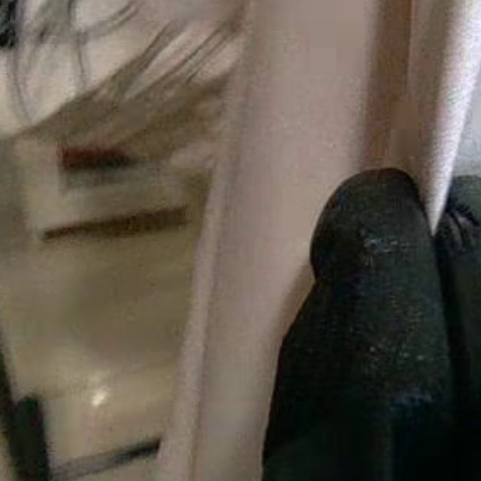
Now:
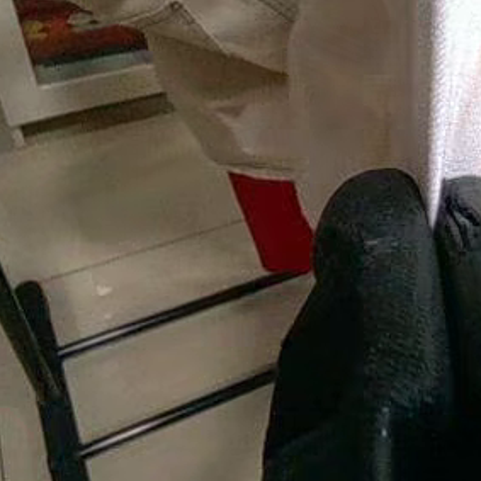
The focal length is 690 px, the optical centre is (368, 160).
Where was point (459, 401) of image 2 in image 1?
on the gripper
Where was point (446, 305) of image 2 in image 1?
on the gripper
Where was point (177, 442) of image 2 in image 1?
out of view
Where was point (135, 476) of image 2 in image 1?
out of view
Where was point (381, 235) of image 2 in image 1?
on the gripper
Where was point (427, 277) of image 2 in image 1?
on the gripper
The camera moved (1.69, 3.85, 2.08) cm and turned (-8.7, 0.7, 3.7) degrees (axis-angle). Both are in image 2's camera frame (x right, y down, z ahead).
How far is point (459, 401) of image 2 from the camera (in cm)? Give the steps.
Match in image 1: it moves with the camera, so can't triangulate
Depth ≈ 6.3 cm
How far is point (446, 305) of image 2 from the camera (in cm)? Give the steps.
Match in image 1: it moves with the camera, so can't triangulate
Depth ≈ 7.0 cm
